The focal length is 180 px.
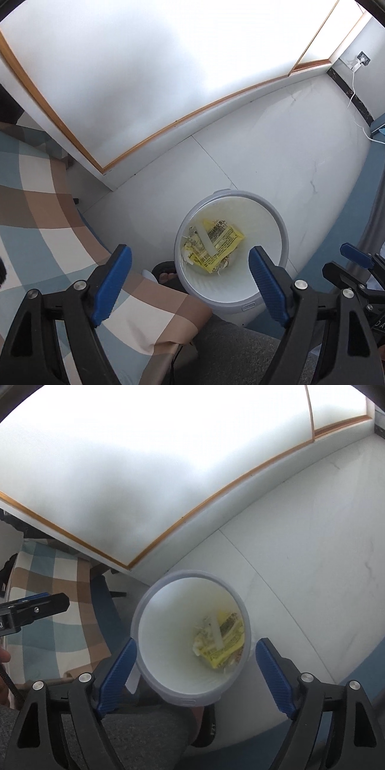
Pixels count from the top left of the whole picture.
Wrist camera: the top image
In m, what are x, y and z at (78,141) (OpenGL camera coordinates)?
(-0.188, 0.087, -0.251)

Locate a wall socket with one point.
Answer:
(363,59)

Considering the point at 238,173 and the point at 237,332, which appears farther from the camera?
the point at 238,173

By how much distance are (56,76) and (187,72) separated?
0.23 metres

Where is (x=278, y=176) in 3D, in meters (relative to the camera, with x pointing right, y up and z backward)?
(0.290, 0.057, -0.569)

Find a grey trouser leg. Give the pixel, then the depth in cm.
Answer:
[233,349], 15.1 cm

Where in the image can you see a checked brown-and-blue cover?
(12, 207)

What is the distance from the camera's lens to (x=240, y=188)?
1.788ft

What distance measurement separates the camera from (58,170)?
0.808ft

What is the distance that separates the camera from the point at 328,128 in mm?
672

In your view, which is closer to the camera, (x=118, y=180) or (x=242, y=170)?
(x=118, y=180)

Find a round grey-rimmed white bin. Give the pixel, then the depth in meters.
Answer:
(266,225), 0.329 meters

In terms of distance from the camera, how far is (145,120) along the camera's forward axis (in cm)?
34.3

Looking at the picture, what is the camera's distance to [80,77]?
0.524 feet

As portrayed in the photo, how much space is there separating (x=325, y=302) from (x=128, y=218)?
1.627ft

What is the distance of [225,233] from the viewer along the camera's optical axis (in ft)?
1.52

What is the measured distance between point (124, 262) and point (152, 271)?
0.40m

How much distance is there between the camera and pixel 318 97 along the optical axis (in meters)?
0.73

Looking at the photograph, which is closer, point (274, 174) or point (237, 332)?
point (237, 332)

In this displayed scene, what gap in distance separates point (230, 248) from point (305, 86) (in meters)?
0.95

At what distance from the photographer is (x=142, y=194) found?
1.666 feet

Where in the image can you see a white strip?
(207, 240)
